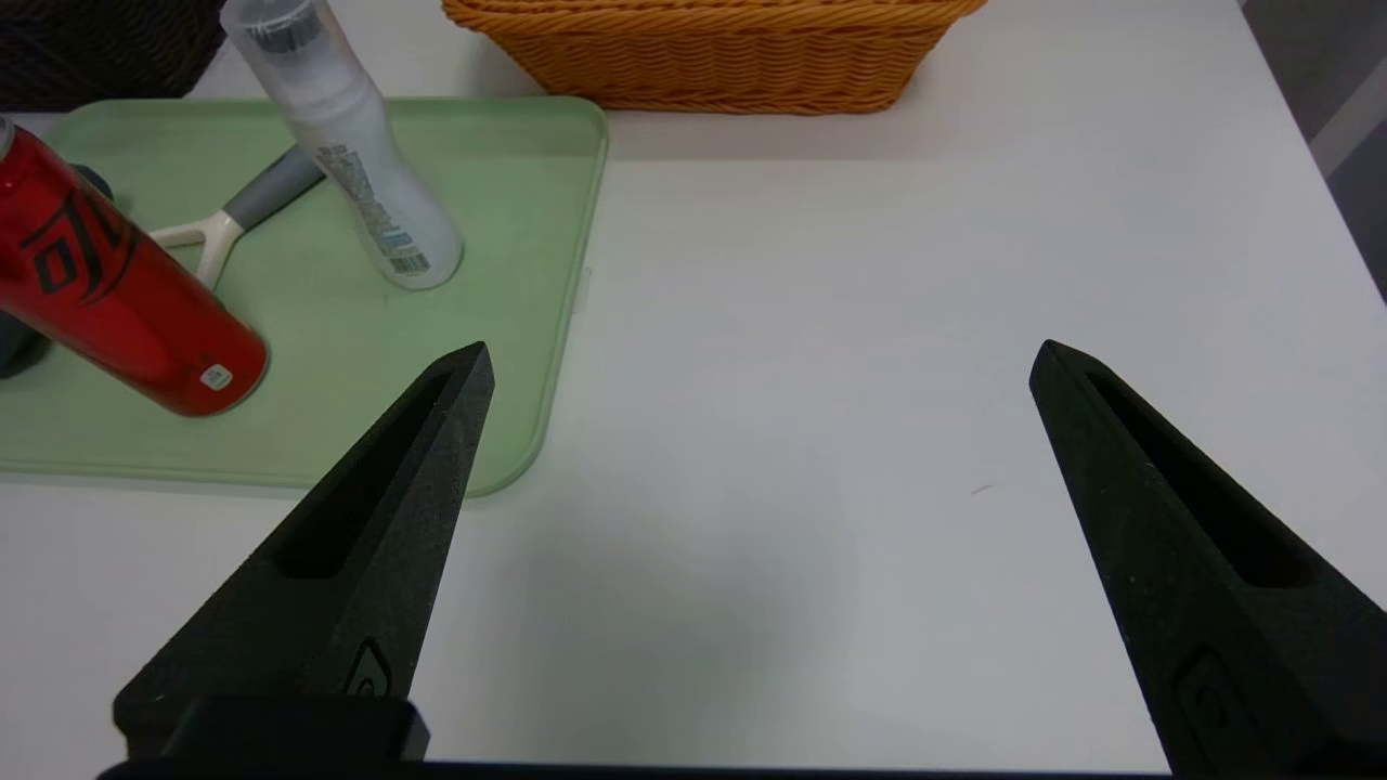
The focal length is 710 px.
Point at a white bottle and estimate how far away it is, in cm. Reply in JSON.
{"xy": [286, 34], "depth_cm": 26.3}
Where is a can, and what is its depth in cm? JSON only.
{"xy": [99, 288], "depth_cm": 27.4}
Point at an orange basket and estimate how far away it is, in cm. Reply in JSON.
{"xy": [662, 55], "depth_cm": 39.4}
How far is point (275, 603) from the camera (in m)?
0.069
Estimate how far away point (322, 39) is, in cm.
27.1
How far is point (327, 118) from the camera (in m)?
0.289
